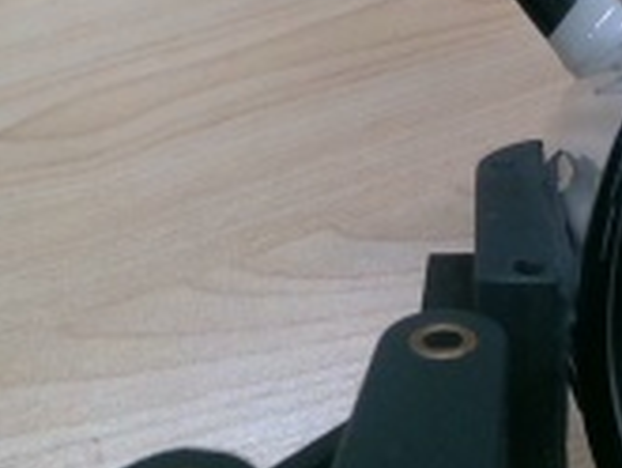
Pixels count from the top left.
For the point at (344, 322) versus the point at (454, 394), closer to the camera is the point at (454, 394).
A string stretched from the point at (54, 164) to the point at (491, 28) would measure 11.5cm.
The point at (416, 88) is at a depth of 20.8cm.
In this image, the depth of the point at (491, 28) is roughly 21.1cm.
The point at (303, 322) appears at a camera distance of 19.2cm.
